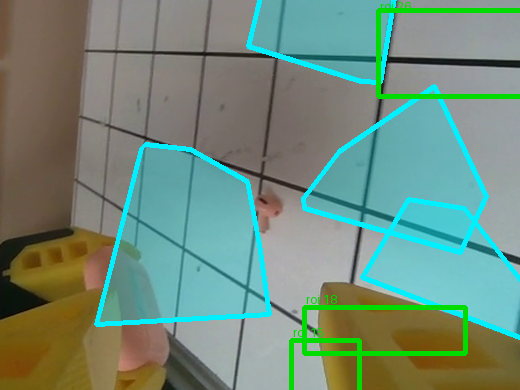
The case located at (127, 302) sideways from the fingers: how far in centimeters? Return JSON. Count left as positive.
{"left_cm": 3.8}
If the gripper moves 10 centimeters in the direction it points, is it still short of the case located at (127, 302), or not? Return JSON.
{"value": false}
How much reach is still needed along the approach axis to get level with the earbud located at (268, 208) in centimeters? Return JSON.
{"value_cm": 23.5}
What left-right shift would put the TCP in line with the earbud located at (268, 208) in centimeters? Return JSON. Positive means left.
{"left_cm": -4.6}
